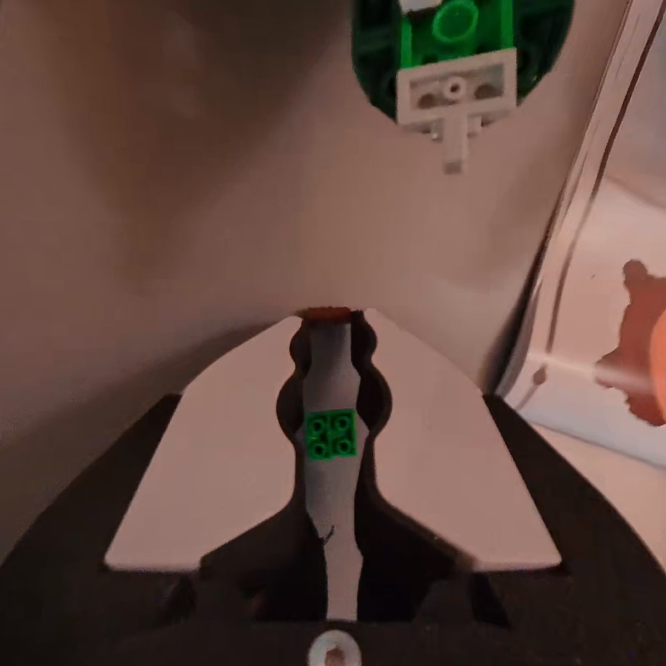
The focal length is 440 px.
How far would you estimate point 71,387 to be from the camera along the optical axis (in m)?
0.137

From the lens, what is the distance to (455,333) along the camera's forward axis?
0.158 metres

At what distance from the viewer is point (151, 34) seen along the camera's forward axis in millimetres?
137

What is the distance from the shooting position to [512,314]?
161 millimetres

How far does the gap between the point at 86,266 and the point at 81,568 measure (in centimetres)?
10.1

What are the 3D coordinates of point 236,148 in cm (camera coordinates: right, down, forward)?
(-3.0, -5.7, 14.3)

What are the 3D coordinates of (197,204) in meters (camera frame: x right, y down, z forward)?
(-0.043, -0.040, 0.141)

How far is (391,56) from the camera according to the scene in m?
0.072

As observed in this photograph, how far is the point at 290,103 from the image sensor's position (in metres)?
0.145

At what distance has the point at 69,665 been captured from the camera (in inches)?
1.99

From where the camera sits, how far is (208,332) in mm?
143

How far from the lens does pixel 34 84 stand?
0.434 feet

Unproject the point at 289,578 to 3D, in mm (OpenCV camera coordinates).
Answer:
(-15, 86, 150)
